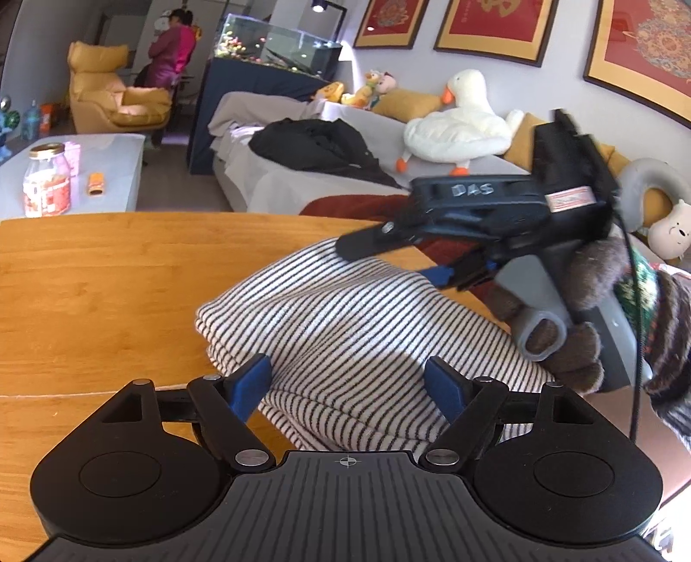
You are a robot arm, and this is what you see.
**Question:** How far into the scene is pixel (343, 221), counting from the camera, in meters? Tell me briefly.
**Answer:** The estimated depth of pixel (343, 221) from the camera is 0.47 m.

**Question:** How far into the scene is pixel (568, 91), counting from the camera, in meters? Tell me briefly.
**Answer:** The estimated depth of pixel (568, 91) from the camera is 0.86 m.

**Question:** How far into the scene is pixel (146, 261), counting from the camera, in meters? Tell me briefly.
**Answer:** The estimated depth of pixel (146, 261) from the camera is 0.25 m.

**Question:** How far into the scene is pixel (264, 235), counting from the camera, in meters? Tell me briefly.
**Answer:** The estimated depth of pixel (264, 235) from the camera is 0.36 m.

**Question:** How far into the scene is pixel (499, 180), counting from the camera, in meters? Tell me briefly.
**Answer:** The estimated depth of pixel (499, 180) from the camera is 0.14 m.

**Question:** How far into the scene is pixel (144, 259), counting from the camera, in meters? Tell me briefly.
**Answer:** The estimated depth of pixel (144, 259) from the camera is 0.25 m.

